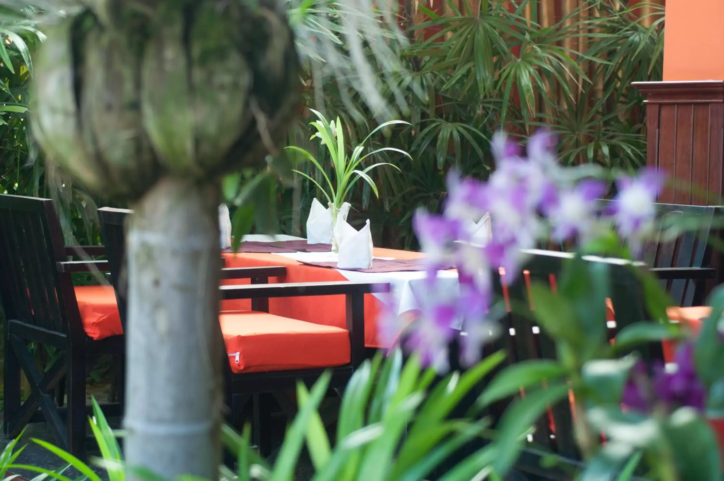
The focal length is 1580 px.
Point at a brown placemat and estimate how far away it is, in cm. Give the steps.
Pixel: (381, 266)
Endpoints: (302, 263), (425, 266)
Size in pixels = √((425 - 302)² + (266 - 263)²) = 123 px
True size ≈ 33.0 cm
Distance from the camera = focal length × true size / size in pixels = 1580 × 33.0 / 123 = 423.9 cm
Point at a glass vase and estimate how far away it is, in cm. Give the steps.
Pixel: (334, 219)
Endpoints: (334, 252), (344, 202)
Size in pixels = √((344 - 334)² + (252 - 202)²) = 51 px
True size ≈ 14.6 cm
Distance from the camera = focal length × true size / size in pixels = 1580 × 14.6 / 51 = 452.3 cm
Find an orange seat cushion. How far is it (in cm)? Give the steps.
Pixel: (281, 343)
Endpoints: (224, 337), (349, 350)
Size in pixels = √((349 - 224)² + (350 - 337)²) = 126 px
True size ≈ 30.8 cm
Distance from the camera = focal length × true size / size in pixels = 1580 × 30.8 / 126 = 386.2 cm
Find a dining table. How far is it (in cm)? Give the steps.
Pixel: (326, 270)
Endpoints: (226, 266), (454, 294)
Size in pixels = √((454 - 226)² + (294 - 266)²) = 230 px
True size ≈ 62.5 cm
Distance from the camera = focal length × true size / size in pixels = 1580 × 62.5 / 230 = 429.3 cm
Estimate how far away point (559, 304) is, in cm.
210.0
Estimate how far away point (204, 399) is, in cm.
220.7
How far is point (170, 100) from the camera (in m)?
2.17
